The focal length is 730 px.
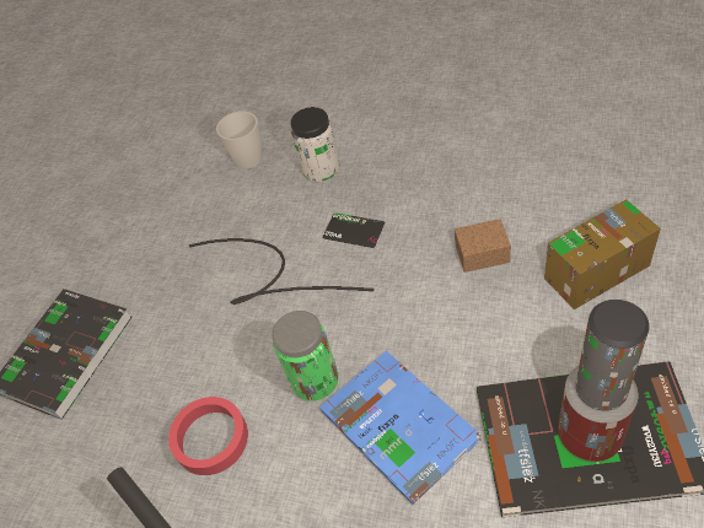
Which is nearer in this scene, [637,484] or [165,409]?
[637,484]

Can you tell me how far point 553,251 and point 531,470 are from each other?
0.284 metres

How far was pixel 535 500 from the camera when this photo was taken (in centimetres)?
82.7

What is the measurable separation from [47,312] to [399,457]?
576 millimetres

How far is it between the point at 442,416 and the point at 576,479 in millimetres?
170

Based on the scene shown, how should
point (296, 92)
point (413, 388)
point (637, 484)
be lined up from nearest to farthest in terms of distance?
point (637, 484), point (413, 388), point (296, 92)

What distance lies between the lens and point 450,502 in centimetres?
85.2

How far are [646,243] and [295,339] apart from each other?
1.554 ft

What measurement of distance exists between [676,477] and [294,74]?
0.950 m

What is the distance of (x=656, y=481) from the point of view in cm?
82.0

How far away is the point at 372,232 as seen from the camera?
1.120 metres

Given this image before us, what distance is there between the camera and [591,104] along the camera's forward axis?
1221mm

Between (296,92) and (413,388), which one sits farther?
(296,92)

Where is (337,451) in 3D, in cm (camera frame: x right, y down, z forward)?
(-1.8, 23.4, 91.1)

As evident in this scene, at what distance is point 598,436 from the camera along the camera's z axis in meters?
0.787

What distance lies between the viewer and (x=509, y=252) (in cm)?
102.9

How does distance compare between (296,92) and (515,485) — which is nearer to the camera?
(515,485)

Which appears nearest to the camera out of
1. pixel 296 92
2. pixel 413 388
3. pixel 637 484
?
pixel 637 484

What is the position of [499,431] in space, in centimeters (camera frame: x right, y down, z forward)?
(17.8, 20.2, 88.3)

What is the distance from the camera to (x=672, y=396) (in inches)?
34.61

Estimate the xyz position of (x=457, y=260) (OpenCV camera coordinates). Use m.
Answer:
(0.153, -0.004, 1.065)

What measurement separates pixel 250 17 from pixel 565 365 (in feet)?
3.270

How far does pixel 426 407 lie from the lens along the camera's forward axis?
91.7 centimetres
